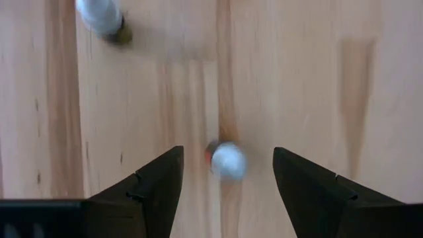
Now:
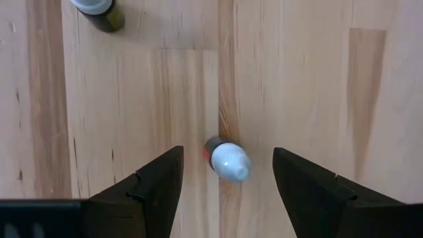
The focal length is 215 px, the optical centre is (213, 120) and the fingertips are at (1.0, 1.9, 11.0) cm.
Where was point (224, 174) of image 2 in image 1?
[224, 175]
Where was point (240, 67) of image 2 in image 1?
[237, 75]
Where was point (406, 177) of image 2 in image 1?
[400, 177]
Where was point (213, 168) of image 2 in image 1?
[214, 170]
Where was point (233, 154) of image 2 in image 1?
[232, 156]
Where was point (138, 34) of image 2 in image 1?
[144, 48]
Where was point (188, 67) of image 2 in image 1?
[190, 75]
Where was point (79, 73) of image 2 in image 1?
[91, 84]
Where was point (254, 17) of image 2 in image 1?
[249, 29]
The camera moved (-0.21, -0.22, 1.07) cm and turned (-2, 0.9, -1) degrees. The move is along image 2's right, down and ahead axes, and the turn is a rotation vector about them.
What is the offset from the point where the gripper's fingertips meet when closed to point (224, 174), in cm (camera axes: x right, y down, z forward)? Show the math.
Match in image 1: (224, 175)
Lens distortion: small
With the camera's turn undone = (224, 175) rotated by (2, -0.9, 1) degrees = (220, 167)
Parallax in y = 167 - 174 = -7 px, too small to triangulate
Depth ≈ 9.9 cm
Right of the camera = (x - centre x) × depth / focal length = (224 - 213) × 9.9 / 215 = 0.5 cm
Down from the camera = (y - centre y) × depth / focal length = (174 - 120) × 9.9 / 215 = 2.5 cm
From the fingertips = (right, down, depth) - fingertips = (0.5, 2.5, 9.9) - (1.0, 1.9, 11.0) = (-0.5, 0.6, -1.1) cm
Between the fingers? yes
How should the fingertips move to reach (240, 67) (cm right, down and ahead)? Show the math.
Match in image 1: (237, 75)
Lens distortion: small
With the camera's turn undone = (237, 75) rotated by (2, -0.9, 1) degrees = (235, 68)
Parallax in x = 235 - 240 = -5 px, too small to triangulate
Depth ≈ 13.7 cm
Right of the camera = (x - centre x) × depth / focal length = (240 - 213) × 13.7 / 215 = 1.7 cm
Down from the camera = (y - centre y) × depth / focal length = (67 - 120) × 13.7 / 215 = -3.4 cm
From the fingertips = (right, down, depth) - fingertips = (1.7, -3.4, 13.7) - (1.0, 1.9, 11.0) = (0.7, -5.3, 2.7) cm
Between the fingers? no
